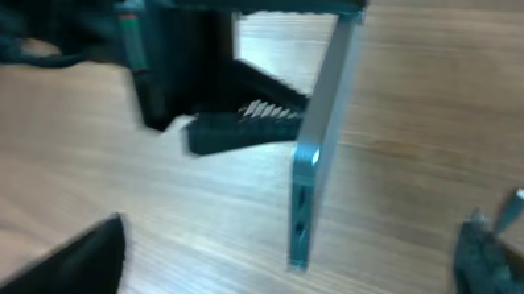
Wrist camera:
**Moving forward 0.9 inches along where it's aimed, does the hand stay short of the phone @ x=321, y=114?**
Yes

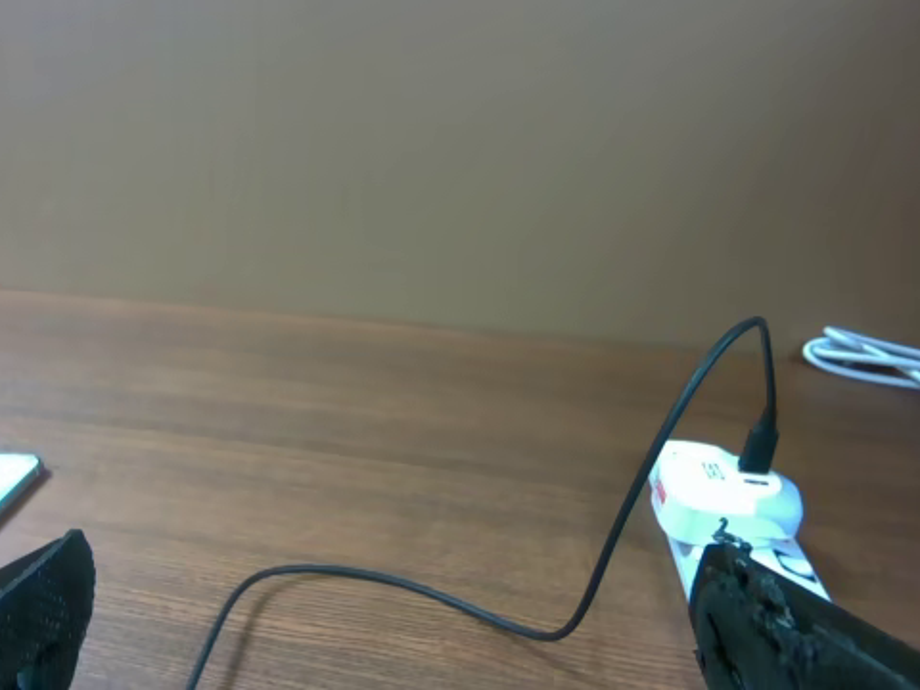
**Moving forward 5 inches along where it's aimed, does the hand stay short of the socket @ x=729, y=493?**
Yes

